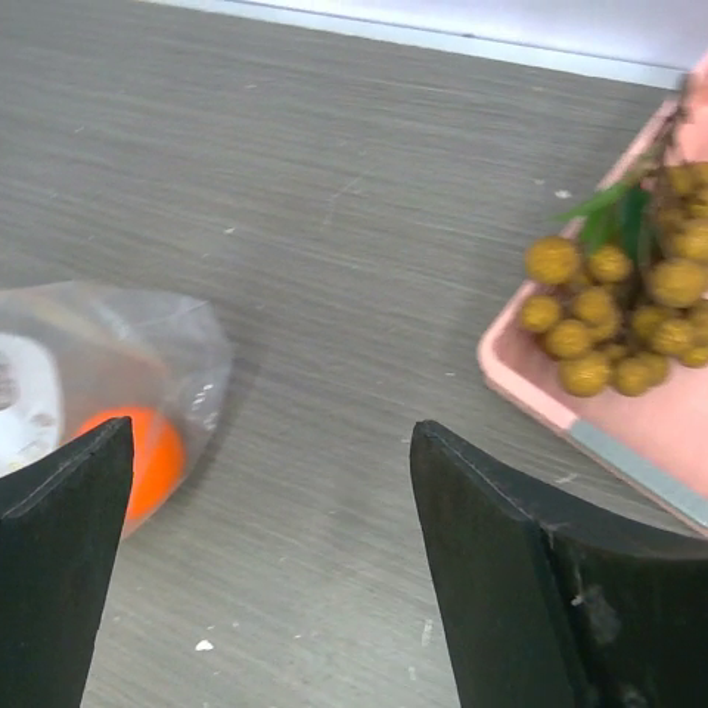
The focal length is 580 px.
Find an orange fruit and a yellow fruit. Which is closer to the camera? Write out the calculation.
Orange fruit: pixel (160, 449), depth ~ 38.2 cm
Yellow fruit: pixel (553, 258), depth ~ 31.8 cm
Depths: 31.8 < 38.2
Closer: yellow fruit
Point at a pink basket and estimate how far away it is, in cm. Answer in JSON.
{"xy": [680, 441], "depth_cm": 36.5}
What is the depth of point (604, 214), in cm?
32.4
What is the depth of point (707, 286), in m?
0.315
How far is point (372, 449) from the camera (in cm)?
41.5
